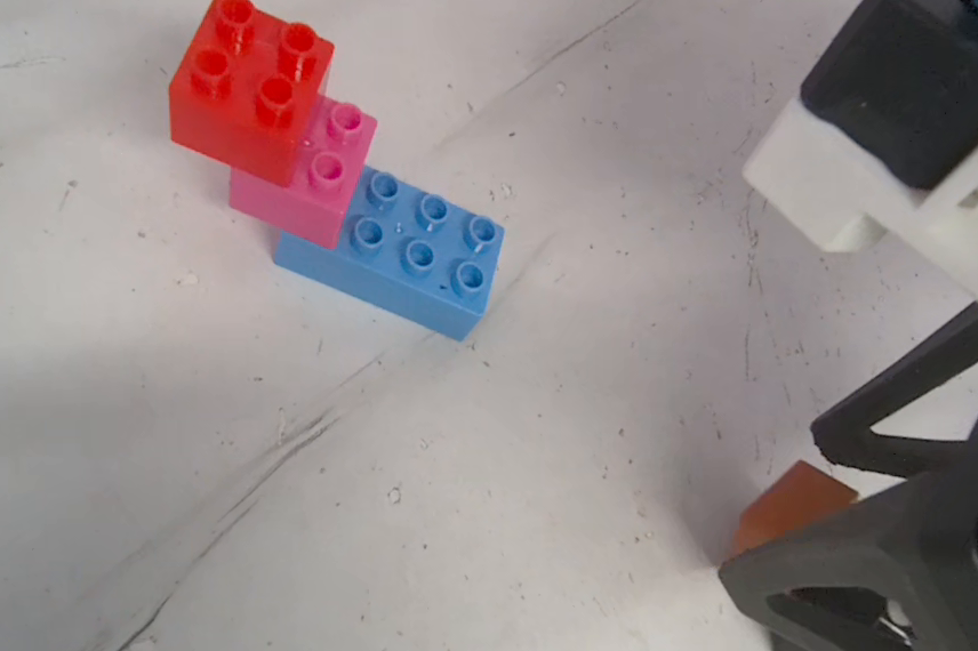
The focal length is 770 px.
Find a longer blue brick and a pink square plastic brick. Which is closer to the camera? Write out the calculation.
Longer blue brick: pixel (413, 257), depth ~ 22.7 cm
Pink square plastic brick: pixel (305, 206), depth ~ 20.4 cm
Comparison: 20.4 < 22.7
Answer: pink square plastic brick
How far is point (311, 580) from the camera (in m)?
0.207
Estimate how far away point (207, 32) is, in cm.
18.6
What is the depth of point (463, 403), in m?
0.238
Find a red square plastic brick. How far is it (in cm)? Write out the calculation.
Location: (253, 67)
Edges: (219, 159), (281, 22)
Apparent size = sqrt((281 - 219)**2 + (159 - 22)**2) = 150 px
Real size ~ 3.6 cm
Distance from the camera = focal length * real size / apparent size = 770 * 3.6 / 150 = 18.5 cm
